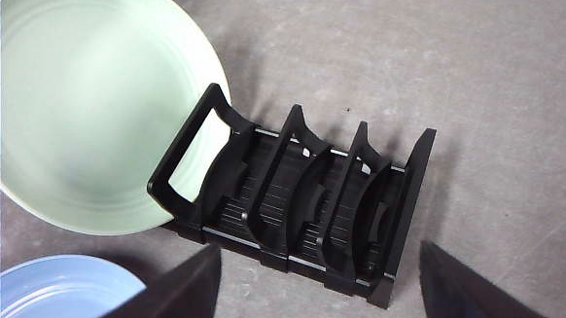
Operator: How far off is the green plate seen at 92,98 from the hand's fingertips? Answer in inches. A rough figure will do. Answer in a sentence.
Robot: The gap is 12 inches.
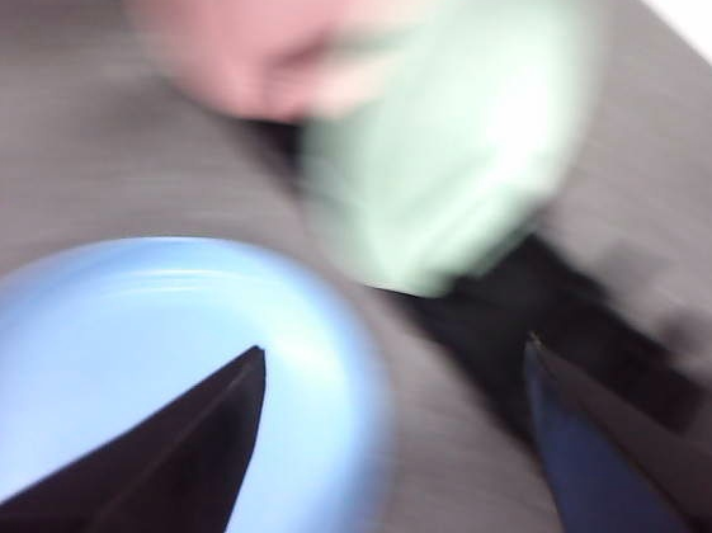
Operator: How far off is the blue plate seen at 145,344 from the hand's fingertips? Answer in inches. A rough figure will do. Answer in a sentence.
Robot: The gap is 8 inches.
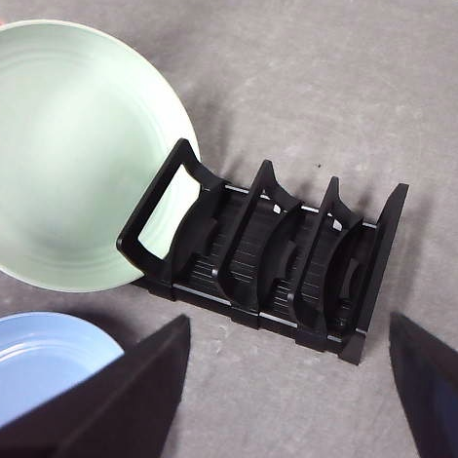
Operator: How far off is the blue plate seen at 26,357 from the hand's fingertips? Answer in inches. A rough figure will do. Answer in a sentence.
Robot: The gap is 12 inches.
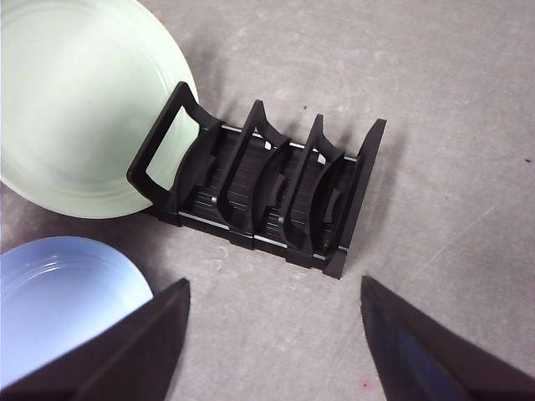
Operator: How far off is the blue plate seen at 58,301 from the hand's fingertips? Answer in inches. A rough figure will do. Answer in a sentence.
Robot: The gap is 12 inches.
